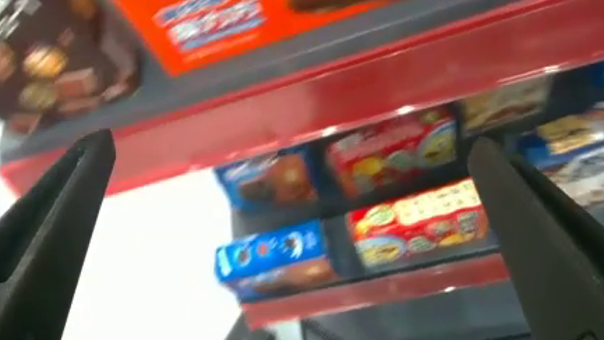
the spot at (481, 176) or the spot at (398, 127) in front ... The spot at (481, 176)
the spot at (352, 119) depth ... 24 cm
farther from viewpoint the spot at (534, 194) vs the spot at (236, 220) ... The spot at (236, 220)
lens-to-spot at (527, 212) distance ... 10 cm
measured depth of the spot at (394, 257) ... 56 cm
3D distance between the spot at (394, 257) and the spot at (534, 194) ... 47 cm
distance between the spot at (352, 119) and the spot at (236, 220) ... 42 cm
